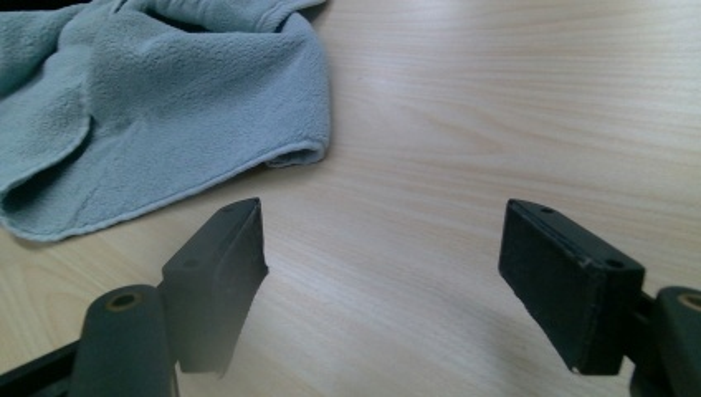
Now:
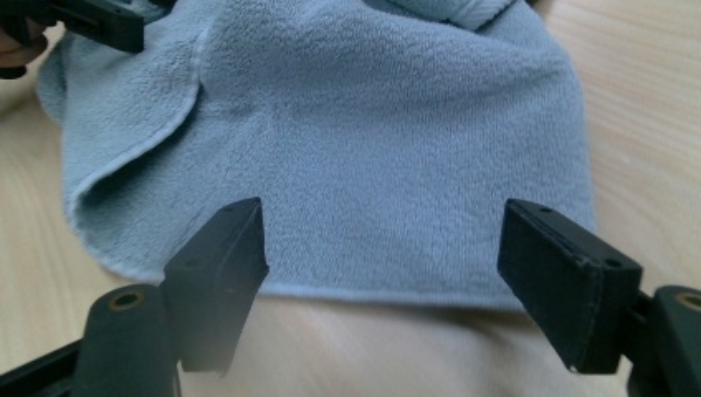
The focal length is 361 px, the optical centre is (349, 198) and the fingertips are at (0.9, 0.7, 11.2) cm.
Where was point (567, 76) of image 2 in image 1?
[309, 41]
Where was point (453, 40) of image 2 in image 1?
[238, 38]
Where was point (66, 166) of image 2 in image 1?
out of view
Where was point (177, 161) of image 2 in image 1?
[78, 168]
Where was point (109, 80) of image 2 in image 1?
[16, 127]
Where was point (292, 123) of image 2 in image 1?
[159, 121]
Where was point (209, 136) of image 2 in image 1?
[101, 147]
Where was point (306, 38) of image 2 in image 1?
[147, 59]
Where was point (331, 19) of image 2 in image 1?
[160, 44]
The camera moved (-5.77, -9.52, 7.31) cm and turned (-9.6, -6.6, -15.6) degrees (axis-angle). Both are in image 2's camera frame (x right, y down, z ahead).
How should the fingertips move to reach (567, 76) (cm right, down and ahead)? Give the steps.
In image 1: (309, 41)
Lens distortion: small
Without the rotation = (309, 41) rotated by (9.6, 6.6, 15.6) degrees = (405, -37)
Shift in x = 405 - 567 = -162 px
Pixels from centre = 405 - 349 = 56 px
Depth = (focal length * move right - pixels from centre * move ahead) / shift = (361 * (-5.77) - 56 * 7.31) / (-162) = (-2082.97 - 409.36) / (-162) = -2492.33 / (-162) = 15.4 cm
Right of the camera = (x - centre x) * depth / focal length = (567 - 349) * 15.4 / 361 = 9.3 cm
Down from the camera = (y - centre y) * depth / focal length = (76 - 198) * 15.4 / 361 = -5.2 cm
Offset = (right, down, depth) - fingertips = (9.3, -5.2, 15.4) - (0.9, 0.7, 11.2) = (8.4, -5.9, 4.2) cm
Between the fingers? no
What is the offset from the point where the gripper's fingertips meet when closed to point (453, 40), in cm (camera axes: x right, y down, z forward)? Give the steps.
In image 1: (238, 38)
Lens distortion: small
Without the rotation = (238, 38) rotated by (9.6, 6.6, 15.6) degrees = (332, -57)
Shift in x = 332 - 453 = -121 px
Pixels from centre = 332 - 349 = -17 px
Depth = (focal length * move right - pixels from centre * move ahead) / shift = (361 * (-5.77) - (-17) * 7.31) / (-121) = (-2082.97 - (-124.27)) / (-121) = -1958.7 / (-121) = 16.2 cm
Right of the camera = (x - centre x) * depth / focal length = (453 - 349) * 16.2 / 361 = 4.7 cm
Down from the camera = (y - centre y) * depth / focal length = (40 - 198) * 16.2 / 361 = -7.1 cm
Offset = (right, down, depth) - fingertips = (4.7, -7.1, 16.2) - (0.9, 0.7, 11.2) = (3.8, -7.8, 5.0) cm
Between the fingers? no
